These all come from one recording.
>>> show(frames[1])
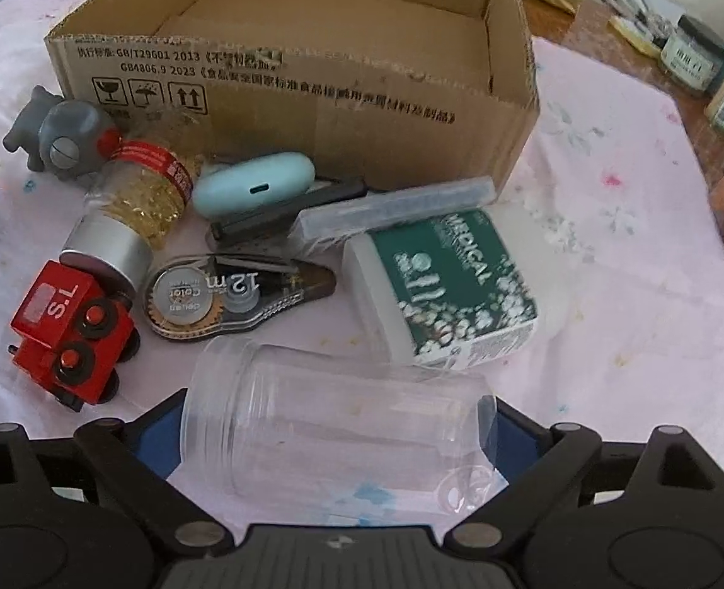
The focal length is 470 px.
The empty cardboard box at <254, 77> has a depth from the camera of nineteen centimetres.
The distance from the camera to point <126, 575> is four centimetres.
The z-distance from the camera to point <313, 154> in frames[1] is twenty-three centimetres.
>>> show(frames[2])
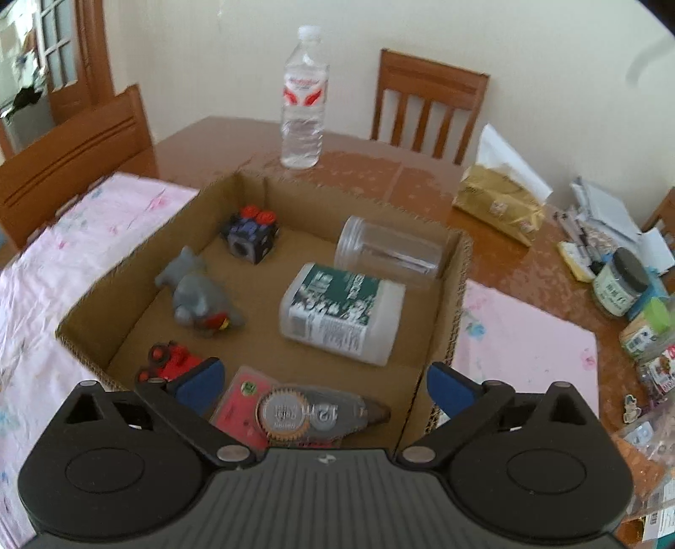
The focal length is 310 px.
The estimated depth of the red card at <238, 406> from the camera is twenty centimetres.
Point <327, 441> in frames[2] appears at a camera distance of eighteen centimetres.
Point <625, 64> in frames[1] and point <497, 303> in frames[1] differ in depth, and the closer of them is point <497, 303> in frames[1].
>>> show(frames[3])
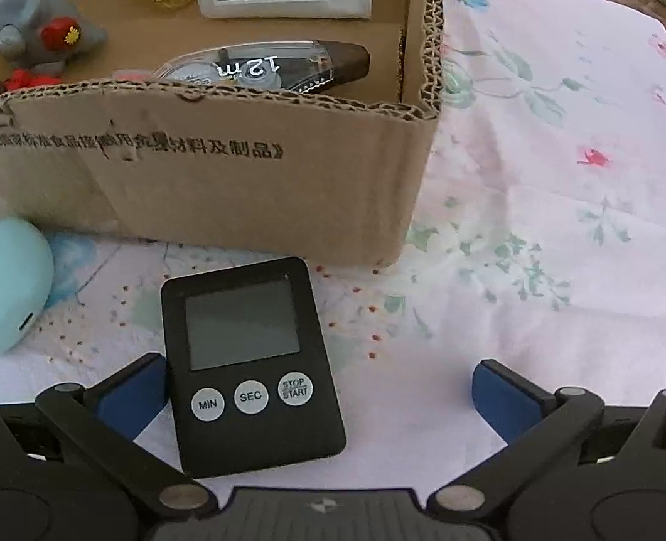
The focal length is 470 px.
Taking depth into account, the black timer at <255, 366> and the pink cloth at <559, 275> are twelve centimetres apart.
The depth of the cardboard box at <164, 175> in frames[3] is twelve centimetres.
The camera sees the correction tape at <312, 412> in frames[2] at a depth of nineteen centimetres.
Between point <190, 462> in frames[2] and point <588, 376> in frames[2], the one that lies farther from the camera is point <588, 376> in frames[2].
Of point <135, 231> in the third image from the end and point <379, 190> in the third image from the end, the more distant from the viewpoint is point <379, 190> in the third image from the end.
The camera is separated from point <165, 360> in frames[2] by twenty centimetres.
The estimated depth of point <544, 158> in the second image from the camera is ninety-one centimetres.
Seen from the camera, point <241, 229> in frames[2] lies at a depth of twenty-nine centimetres.
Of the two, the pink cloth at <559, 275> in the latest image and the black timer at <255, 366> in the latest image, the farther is the pink cloth.
